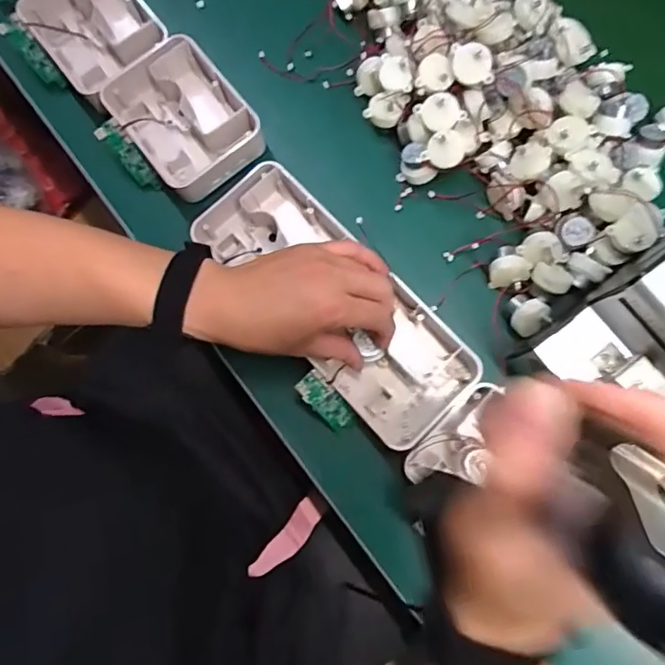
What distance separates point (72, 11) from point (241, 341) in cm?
39.6

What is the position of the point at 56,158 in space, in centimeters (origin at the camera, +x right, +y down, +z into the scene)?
(-54.3, -34.3, 103.4)

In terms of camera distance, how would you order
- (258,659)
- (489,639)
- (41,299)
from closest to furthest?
(489,639), (41,299), (258,659)

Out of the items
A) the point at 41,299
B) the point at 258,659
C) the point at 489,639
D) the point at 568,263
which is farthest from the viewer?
the point at 258,659

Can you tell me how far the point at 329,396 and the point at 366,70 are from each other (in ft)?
0.98

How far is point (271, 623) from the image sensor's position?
51.0 centimetres

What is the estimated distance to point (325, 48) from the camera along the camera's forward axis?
505 mm

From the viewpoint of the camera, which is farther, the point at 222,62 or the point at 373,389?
the point at 222,62

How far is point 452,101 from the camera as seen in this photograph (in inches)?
17.22

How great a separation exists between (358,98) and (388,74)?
0.04 m

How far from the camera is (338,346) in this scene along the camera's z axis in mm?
405

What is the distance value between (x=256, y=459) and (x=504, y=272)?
1.017 ft

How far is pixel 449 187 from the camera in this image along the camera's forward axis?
1.541 feet

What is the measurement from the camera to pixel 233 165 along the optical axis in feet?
1.54

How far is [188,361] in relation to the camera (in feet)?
1.79

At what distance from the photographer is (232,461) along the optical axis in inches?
21.41

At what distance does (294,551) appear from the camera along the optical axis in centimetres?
54.7

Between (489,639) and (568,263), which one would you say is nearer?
(489,639)

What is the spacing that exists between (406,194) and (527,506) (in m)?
0.36

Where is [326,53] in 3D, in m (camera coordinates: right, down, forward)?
(-0.006, -0.274, 0.503)

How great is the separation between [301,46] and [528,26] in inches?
8.40

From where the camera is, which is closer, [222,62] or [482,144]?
[482,144]

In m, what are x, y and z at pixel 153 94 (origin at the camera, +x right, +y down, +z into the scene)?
(-0.172, -0.230, 0.500)
